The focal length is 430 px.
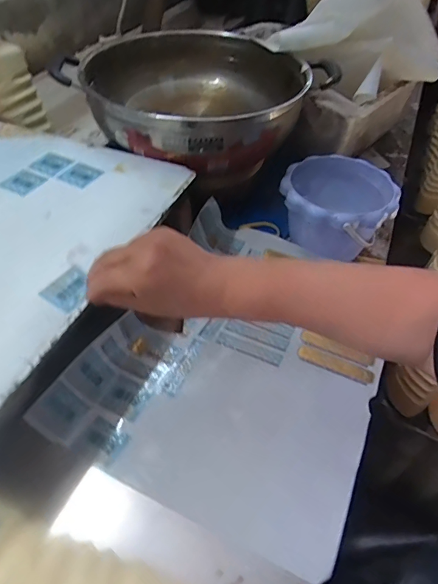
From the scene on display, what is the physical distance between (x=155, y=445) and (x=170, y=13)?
1571 millimetres

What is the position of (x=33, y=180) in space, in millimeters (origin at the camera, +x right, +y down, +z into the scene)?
(-235, -142, 546)

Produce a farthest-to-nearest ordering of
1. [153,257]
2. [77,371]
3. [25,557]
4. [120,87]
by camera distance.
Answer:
[120,87]
[77,371]
[153,257]
[25,557]

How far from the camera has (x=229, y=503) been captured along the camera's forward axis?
1.387 feet

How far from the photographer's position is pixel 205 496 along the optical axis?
424 mm

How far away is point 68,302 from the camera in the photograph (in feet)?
1.341

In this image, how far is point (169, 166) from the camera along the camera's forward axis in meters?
0.561

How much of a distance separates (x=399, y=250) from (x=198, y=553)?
3.370 ft

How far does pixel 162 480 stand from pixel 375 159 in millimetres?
730

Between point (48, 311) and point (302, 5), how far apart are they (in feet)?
3.365

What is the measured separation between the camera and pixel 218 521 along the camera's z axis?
409mm

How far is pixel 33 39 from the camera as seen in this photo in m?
1.045

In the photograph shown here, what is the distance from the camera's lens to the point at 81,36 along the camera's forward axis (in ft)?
3.803

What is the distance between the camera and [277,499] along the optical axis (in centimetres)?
42.6

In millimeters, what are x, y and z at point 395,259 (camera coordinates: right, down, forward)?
(494, -91, 1205)

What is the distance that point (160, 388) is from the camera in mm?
492

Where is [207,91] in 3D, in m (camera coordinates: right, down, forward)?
(-0.018, -0.327, 0.700)

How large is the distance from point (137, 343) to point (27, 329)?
0.521ft

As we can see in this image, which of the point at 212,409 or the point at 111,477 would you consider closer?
the point at 111,477

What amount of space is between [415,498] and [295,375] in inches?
22.78

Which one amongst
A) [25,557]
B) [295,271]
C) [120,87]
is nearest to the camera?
[25,557]
